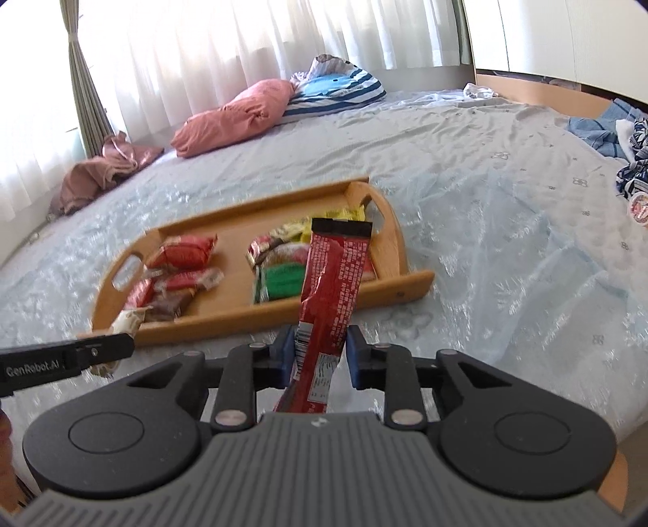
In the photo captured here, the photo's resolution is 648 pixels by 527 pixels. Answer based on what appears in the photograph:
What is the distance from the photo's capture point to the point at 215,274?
321 millimetres

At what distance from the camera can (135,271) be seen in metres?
0.362

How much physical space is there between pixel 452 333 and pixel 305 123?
42.25 inches

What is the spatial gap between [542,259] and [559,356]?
0.124 metres

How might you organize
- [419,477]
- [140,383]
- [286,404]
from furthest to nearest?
1. [286,404]
2. [140,383]
3. [419,477]

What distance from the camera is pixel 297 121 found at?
3.965 ft

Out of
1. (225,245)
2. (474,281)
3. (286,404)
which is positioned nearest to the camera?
(286,404)

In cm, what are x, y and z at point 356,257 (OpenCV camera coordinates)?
(1.4, 0.0, 11.9)

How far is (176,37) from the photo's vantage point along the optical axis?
1.227 meters

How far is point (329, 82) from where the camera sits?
1205mm

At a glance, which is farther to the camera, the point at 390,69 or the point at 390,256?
the point at 390,69

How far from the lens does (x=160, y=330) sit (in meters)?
0.242

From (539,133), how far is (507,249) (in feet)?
1.796

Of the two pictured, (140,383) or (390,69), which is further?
(390,69)

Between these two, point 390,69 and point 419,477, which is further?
point 390,69

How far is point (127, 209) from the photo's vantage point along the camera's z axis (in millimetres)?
671

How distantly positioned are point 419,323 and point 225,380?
18.6cm

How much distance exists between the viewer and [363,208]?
365 millimetres

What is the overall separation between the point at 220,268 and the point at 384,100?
1.232m

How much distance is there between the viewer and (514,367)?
0.523ft

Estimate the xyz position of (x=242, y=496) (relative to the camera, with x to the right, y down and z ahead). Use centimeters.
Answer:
(-1.2, 3.7, 3.5)

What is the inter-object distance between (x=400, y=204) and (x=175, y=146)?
106.4 centimetres

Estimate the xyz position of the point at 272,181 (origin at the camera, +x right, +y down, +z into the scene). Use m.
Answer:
(-0.093, -0.149, 0.568)
